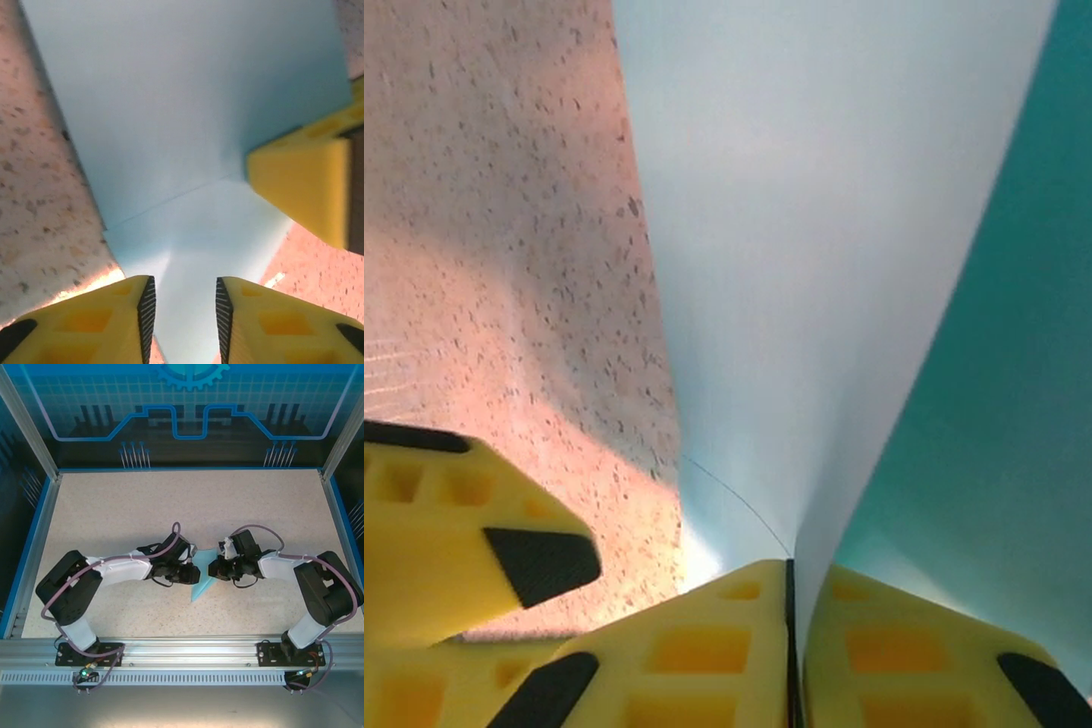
Is the paper at (799,228) less than 4 cm away from the gripper tips or not? Return a boolean.
False

